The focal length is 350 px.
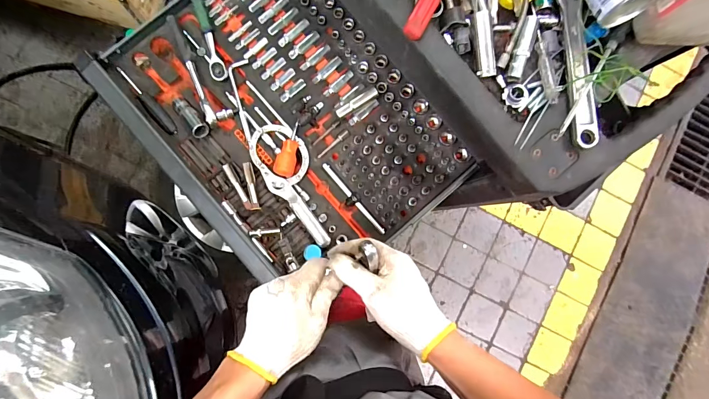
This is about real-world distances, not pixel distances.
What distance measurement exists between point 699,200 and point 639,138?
154.1cm

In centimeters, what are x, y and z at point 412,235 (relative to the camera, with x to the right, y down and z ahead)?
(22.8, 14.2, 138.5)

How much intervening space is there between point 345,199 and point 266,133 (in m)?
0.176

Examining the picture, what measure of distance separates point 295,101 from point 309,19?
0.482ft

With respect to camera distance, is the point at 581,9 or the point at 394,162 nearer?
the point at 581,9

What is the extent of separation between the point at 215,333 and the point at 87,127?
3.600 feet

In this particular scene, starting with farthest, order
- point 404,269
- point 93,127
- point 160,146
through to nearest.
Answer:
point 93,127, point 160,146, point 404,269

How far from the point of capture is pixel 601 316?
1.430m

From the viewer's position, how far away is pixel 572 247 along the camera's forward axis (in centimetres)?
142.4

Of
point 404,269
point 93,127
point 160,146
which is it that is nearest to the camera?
point 404,269

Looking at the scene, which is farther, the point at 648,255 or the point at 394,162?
the point at 648,255

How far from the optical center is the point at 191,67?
1.905 ft

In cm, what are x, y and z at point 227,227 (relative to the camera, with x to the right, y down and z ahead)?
(-20.1, 4.5, 55.5)

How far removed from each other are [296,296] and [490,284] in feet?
3.941

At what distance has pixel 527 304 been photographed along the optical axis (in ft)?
4.617

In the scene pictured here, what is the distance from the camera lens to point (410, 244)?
4.532ft

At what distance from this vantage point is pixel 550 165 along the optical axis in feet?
1.444

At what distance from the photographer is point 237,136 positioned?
59.4cm

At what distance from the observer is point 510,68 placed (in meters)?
0.448

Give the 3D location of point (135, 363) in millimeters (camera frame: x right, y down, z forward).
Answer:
(-328, 245, 525)

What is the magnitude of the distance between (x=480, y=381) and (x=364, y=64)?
50.2 cm

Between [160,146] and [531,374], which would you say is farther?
[531,374]

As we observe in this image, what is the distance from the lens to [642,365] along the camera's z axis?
1.415m
